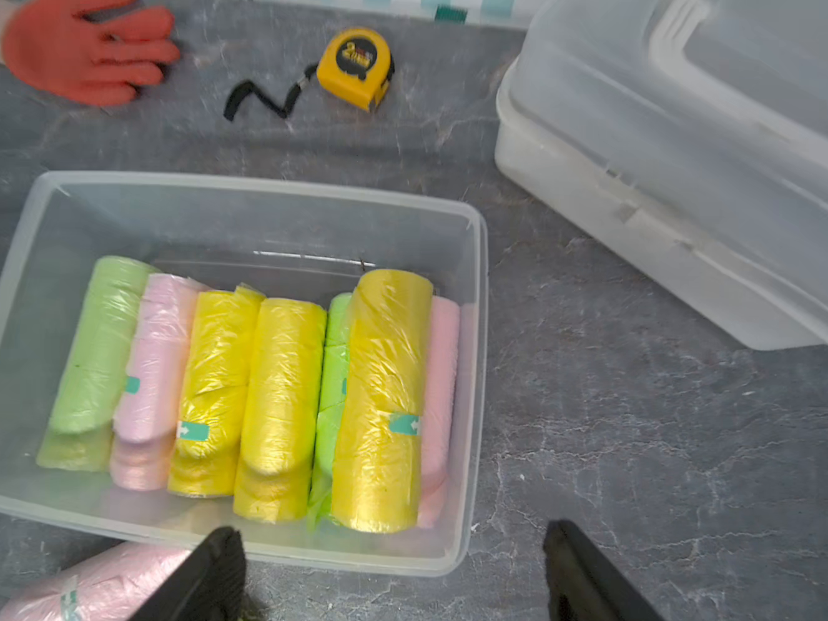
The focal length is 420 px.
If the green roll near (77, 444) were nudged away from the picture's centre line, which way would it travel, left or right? Left.
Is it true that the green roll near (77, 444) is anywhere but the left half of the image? No.
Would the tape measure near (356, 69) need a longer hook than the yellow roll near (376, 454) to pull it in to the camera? Yes.
